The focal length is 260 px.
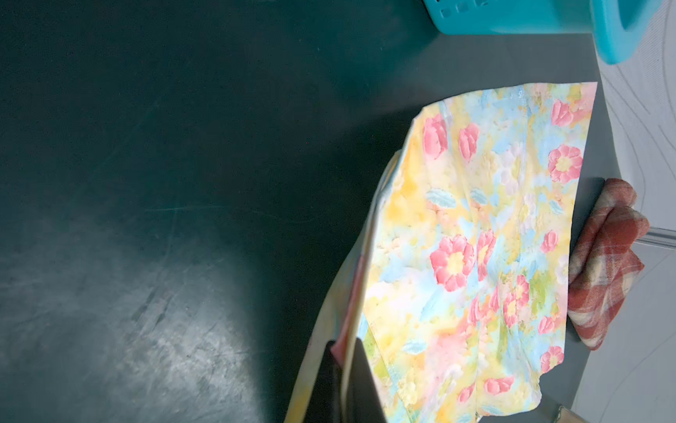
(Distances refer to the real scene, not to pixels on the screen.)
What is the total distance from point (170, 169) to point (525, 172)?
0.275 meters

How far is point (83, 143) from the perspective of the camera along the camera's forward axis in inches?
4.17

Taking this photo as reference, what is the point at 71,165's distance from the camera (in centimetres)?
10.5

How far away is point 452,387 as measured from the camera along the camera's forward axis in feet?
0.666

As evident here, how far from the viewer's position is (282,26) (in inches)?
5.40

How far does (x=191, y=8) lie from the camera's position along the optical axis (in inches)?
4.60

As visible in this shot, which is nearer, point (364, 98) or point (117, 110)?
point (117, 110)

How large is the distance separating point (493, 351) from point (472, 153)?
171 millimetres

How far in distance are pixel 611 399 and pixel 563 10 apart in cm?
77.6

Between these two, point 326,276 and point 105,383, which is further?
point 326,276

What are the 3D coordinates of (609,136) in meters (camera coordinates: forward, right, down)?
(0.425, 0.448, -0.116)

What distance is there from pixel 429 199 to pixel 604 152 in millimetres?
470

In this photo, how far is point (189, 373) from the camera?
139mm

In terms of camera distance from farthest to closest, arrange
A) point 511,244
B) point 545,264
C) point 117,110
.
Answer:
point 545,264, point 511,244, point 117,110

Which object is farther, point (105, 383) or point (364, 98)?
point (364, 98)

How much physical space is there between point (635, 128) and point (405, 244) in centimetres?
56.8

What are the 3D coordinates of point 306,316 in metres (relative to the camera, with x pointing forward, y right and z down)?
(0.170, -0.020, 0.063)

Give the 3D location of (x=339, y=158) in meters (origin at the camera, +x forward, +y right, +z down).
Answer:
(0.165, 0.001, -0.031)

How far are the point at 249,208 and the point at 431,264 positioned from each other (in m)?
0.117

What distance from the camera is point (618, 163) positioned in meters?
0.504

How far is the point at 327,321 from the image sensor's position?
0.358ft

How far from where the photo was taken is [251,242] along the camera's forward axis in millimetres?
146

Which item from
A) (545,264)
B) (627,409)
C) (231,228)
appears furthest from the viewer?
(627,409)
